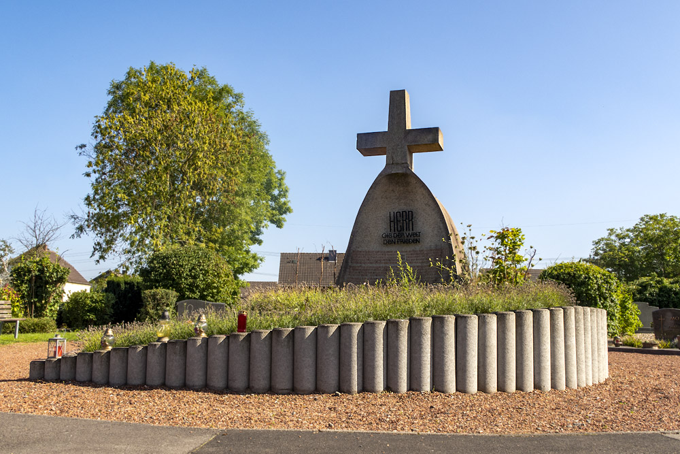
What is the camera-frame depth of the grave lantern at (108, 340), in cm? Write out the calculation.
Opposite edges: (110, 328), (106, 349)
Real size across the line of sight: about 28.7 cm
Size in pixels = sqrt((110 - 106)^2 + (349 - 328)^2) = 21 px
Focal length: about 540 px
Distance = focal length * real size / size in pixels = 540 * 28.7 / 21 = 738.0 cm
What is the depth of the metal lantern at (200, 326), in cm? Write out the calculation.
Opposite edges: (201, 313), (200, 336)
Real size across the line of sight: about 29.2 cm
Size in pixels = sqrt((201 - 200)^2 + (336 - 313)^2) = 23 px
Distance = focal length * real size / size in pixels = 540 * 29.2 / 23 = 685.6 cm
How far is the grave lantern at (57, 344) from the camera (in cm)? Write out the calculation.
Opposite edges: (57, 332), (57, 358)
Real size across the line of sight: about 34.3 cm
Size in pixels = 358 - 332 = 26 px
Distance = focal length * real size / size in pixels = 540 * 34.3 / 26 = 712.4 cm
